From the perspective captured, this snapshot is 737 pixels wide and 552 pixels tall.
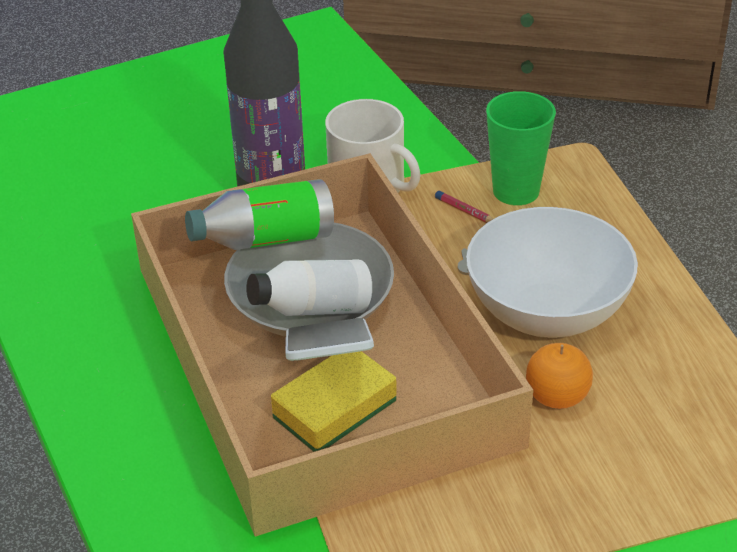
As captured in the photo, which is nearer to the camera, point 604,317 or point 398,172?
point 604,317

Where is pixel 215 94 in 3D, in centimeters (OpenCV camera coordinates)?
(-18.7, -22.2, 172.4)

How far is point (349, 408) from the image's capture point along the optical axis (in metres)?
1.272

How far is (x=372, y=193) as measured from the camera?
1504 millimetres

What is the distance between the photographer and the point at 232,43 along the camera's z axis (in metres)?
1.424

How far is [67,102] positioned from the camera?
171.9 cm

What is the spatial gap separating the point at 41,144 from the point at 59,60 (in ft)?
5.612

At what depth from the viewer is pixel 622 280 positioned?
4.563ft

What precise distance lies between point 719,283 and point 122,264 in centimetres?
148.7

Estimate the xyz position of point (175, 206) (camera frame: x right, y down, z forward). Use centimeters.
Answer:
(-19.6, -7.0, 143.3)

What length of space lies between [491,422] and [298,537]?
0.638ft

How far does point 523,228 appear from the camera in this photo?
144.2 centimetres

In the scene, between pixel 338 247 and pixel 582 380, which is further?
pixel 338 247

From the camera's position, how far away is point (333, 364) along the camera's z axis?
1.313 metres

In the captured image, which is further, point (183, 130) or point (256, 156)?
point (183, 130)

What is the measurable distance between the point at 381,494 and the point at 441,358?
17.8cm

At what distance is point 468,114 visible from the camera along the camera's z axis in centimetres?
309.2
